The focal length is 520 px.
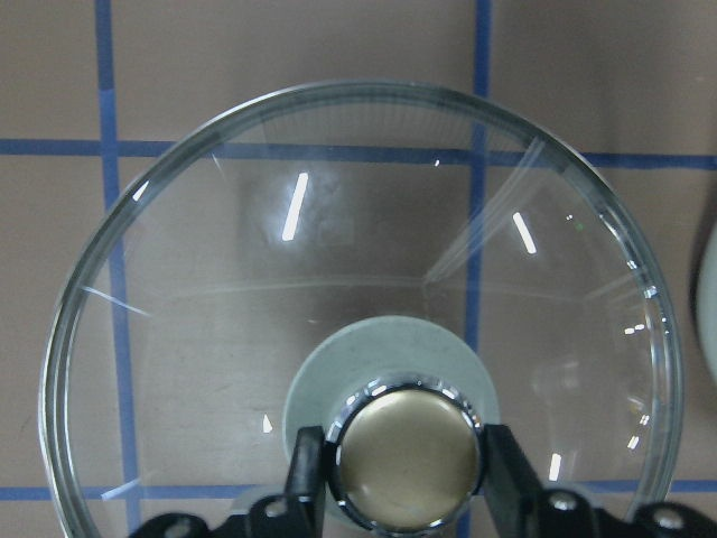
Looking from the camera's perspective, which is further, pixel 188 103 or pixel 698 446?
pixel 698 446

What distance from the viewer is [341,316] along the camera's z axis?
1.144ft

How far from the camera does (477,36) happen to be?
0.325 m

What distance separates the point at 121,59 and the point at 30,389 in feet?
0.741

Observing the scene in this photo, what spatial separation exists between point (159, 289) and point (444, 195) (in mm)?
197

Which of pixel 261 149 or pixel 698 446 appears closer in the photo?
pixel 261 149

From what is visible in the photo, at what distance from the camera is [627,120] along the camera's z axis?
1.106ft

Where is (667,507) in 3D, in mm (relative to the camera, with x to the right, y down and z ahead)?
(61, 48, 104)

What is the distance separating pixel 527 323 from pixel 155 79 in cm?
28.7

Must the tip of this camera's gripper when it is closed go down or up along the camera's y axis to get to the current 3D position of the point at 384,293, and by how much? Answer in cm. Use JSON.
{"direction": "up", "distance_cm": 4.2}

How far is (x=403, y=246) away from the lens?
34.3cm

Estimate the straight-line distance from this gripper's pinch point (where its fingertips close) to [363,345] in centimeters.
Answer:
3.7

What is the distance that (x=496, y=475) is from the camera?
0.140 m

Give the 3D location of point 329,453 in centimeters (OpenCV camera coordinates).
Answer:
(-1.0, 5.3, 14.9)

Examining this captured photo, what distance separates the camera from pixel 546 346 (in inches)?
13.95

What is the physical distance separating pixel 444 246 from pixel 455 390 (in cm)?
20.1

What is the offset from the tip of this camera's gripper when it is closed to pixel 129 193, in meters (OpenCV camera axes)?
(-0.101, -0.087, 0.036)

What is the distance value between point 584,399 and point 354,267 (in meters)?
0.185

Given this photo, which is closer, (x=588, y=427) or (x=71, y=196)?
(x=71, y=196)

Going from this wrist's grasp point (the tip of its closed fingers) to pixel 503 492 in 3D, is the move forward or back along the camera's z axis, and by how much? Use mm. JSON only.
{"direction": "back", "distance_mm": 26}

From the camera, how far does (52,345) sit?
0.624 ft

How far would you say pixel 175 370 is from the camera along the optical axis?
13.81 inches

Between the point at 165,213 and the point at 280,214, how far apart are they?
7.4cm

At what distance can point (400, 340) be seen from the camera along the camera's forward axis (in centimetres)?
17.2

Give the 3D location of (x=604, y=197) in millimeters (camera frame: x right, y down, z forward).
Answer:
(98, -29, 211)
